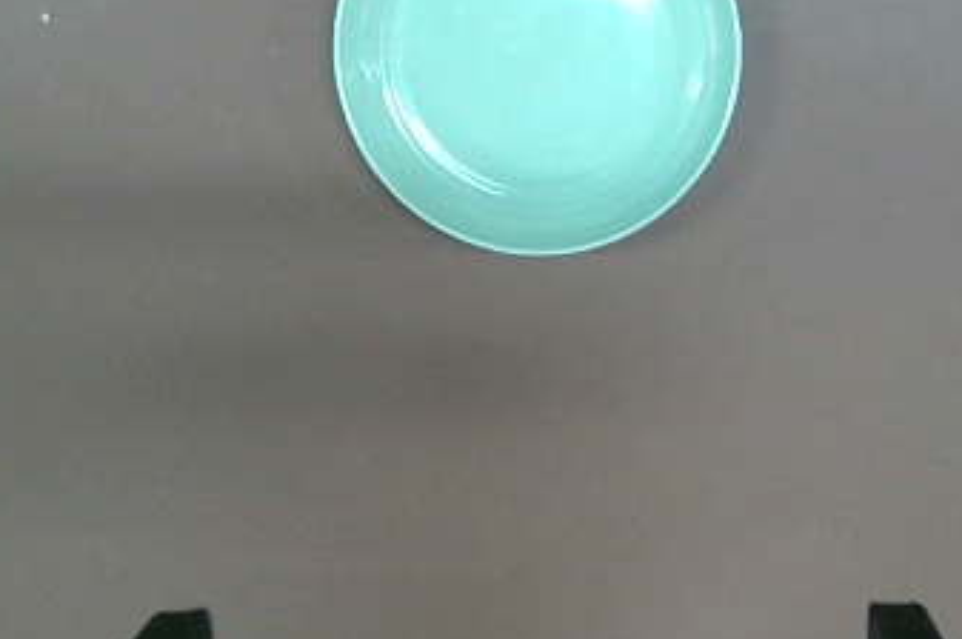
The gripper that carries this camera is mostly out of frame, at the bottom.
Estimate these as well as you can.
Camera view: the pale green plate at column 535, row 18 left or right of the gripper? Format: JSON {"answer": "left"}
How far vertically does the pale green plate at column 535, row 18 sit from the gripper's forward line, in the gripper's own frame (meters)? Format: JSON Use signs: + is down. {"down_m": -0.12}
Does the TCP fall short of the pale green plate at column 535, row 18 after 0.2 m along its heading? Format: JSON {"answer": true}
